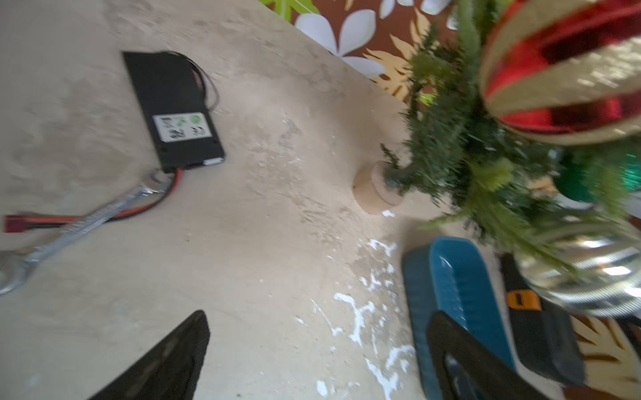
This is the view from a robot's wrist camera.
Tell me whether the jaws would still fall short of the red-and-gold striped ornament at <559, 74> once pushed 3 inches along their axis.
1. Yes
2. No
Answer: 2
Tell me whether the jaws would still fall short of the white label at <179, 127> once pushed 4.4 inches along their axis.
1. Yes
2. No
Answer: 1
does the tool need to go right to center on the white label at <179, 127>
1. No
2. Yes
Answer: 1
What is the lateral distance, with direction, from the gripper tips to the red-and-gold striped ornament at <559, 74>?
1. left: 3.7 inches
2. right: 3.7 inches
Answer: 2
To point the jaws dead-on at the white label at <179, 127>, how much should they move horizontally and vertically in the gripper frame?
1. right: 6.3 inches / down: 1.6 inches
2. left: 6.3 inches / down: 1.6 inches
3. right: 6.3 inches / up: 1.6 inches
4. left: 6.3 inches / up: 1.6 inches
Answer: 4
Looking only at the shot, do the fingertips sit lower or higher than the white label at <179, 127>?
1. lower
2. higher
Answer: 1
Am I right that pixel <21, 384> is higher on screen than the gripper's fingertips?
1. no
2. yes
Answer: 1
